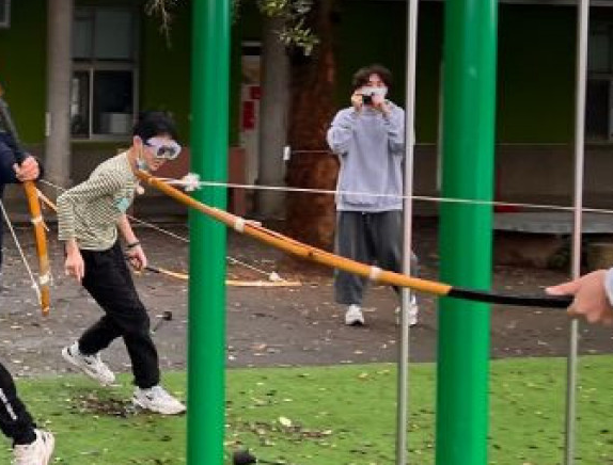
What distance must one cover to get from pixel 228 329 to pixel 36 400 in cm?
296

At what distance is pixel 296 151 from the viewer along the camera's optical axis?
13.7 m

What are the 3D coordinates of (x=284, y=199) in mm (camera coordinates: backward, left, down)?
(-18243, 268, -398)

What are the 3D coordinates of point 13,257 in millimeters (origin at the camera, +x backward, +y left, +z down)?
(-14125, 2786, 240)

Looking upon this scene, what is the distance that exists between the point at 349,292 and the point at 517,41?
498 inches

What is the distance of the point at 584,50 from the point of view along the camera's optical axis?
5374mm

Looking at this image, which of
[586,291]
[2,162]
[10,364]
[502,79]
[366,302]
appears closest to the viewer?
[586,291]

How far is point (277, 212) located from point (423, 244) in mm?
2406

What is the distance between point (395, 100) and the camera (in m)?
19.7

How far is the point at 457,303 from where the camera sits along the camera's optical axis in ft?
14.3

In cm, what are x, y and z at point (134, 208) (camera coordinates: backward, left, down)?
(-1898, 220, -31)

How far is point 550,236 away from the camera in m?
14.4

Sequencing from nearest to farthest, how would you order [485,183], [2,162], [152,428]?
[485,183]
[2,162]
[152,428]

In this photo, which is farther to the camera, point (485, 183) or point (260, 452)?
point (260, 452)

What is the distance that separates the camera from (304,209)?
1393 cm

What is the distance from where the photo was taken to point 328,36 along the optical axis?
13668 mm

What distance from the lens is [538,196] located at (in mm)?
22203

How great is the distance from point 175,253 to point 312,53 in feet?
9.14

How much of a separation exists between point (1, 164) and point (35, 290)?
619cm

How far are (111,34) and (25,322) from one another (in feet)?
34.6

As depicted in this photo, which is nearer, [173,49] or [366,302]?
[366,302]

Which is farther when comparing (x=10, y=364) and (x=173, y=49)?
(x=173, y=49)

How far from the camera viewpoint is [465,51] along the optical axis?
14.0ft
